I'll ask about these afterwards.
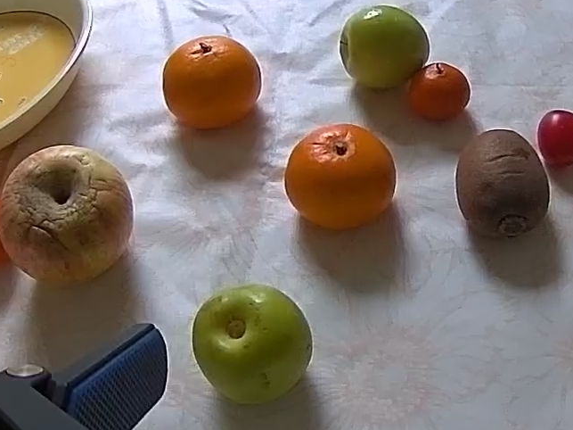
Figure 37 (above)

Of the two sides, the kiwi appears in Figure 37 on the right.
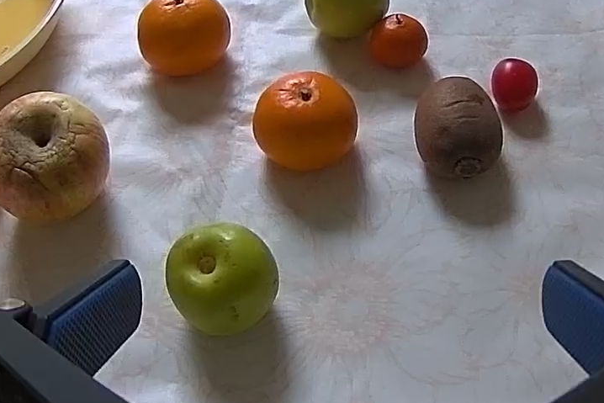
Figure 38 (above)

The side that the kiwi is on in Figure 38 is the right.
